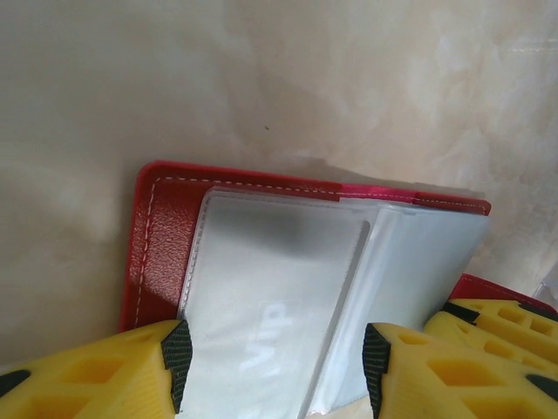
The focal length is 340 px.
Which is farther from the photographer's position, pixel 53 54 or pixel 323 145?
pixel 323 145

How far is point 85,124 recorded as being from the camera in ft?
0.226

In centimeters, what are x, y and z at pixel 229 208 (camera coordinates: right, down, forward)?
(-1.1, -0.1, 8.6)

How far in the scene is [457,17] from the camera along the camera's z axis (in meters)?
0.109

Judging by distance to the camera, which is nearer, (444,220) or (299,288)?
(299,288)

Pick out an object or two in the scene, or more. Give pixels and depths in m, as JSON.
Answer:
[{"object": "pale VIP-lettered plastic card", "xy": [262, 302], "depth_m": 0.103}]

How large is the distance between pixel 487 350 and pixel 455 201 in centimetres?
6.1

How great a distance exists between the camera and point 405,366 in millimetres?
67

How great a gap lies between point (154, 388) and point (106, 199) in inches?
1.65

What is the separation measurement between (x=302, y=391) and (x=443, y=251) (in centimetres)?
8.2

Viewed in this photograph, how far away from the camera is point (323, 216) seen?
0.103m

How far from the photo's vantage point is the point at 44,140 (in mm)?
66

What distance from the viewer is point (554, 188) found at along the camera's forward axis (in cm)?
20.2

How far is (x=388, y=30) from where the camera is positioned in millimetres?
97

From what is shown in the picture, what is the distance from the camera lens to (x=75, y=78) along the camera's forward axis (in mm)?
65

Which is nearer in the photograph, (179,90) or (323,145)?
(179,90)

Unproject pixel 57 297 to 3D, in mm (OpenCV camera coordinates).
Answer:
(-51, 20, 80)

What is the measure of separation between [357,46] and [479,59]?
59 mm
